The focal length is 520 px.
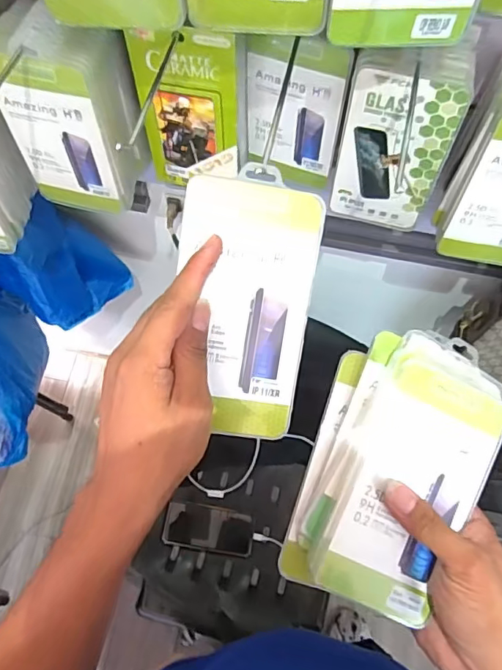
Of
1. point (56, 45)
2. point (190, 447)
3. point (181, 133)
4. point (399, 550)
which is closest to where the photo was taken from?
point (190, 447)

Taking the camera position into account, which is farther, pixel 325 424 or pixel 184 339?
pixel 325 424

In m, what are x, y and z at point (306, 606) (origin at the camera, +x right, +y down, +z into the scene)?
(0.096, 0.470, 0.896)

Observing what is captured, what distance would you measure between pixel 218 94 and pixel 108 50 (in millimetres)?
92

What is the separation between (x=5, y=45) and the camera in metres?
0.380

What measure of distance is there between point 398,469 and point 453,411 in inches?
2.21

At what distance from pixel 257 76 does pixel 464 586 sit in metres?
0.420

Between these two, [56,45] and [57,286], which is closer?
[56,45]

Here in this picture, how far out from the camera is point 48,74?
1.269ft

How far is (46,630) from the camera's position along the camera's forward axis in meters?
0.305

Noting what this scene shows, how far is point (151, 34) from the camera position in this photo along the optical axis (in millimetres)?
393

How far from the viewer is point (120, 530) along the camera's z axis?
1.011 feet

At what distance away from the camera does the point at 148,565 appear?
0.909m

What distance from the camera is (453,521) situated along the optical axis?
1.172 feet

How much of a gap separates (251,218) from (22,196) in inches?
11.76

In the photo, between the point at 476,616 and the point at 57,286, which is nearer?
the point at 476,616

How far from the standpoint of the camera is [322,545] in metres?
0.344

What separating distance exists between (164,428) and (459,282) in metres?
0.610

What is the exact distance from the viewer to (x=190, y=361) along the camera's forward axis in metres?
0.315

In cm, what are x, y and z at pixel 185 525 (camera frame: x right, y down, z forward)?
(-20.1, 57.9, 157.5)

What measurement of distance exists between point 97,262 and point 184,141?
1.252 feet

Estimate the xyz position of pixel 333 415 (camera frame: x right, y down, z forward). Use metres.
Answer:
(0.059, 0.057, 0.370)

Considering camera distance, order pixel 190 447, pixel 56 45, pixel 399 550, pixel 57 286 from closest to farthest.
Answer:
pixel 190 447, pixel 399 550, pixel 56 45, pixel 57 286
